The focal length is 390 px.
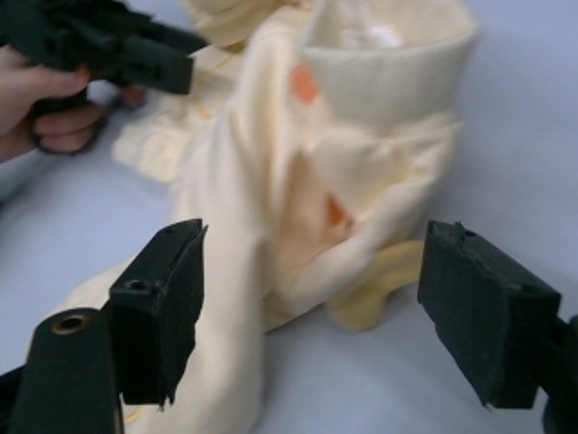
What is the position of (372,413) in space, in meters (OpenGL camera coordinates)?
(0.031, -0.072, -0.145)

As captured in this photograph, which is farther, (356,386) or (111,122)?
(111,122)

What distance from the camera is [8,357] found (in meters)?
0.23

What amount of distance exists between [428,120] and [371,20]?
1.88 inches

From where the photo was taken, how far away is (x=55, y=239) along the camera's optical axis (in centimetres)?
26.7

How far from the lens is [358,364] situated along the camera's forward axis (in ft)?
0.51

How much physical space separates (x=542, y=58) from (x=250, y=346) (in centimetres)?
18.7

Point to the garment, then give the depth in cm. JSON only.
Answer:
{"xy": [316, 181], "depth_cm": 15.3}

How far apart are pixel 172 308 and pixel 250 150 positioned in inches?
3.66

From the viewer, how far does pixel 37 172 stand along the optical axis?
0.32 meters

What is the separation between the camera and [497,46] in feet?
0.66

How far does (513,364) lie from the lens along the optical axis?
2.79 inches

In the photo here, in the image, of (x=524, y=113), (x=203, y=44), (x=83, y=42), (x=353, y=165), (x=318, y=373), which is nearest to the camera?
(x=353, y=165)

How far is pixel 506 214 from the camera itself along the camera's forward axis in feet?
0.53

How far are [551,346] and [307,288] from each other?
9.2 centimetres

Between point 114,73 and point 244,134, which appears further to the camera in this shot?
point 114,73

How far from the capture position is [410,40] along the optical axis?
14.1 cm

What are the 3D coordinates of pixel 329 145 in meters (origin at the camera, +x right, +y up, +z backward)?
(0.014, 0.025, -0.140)
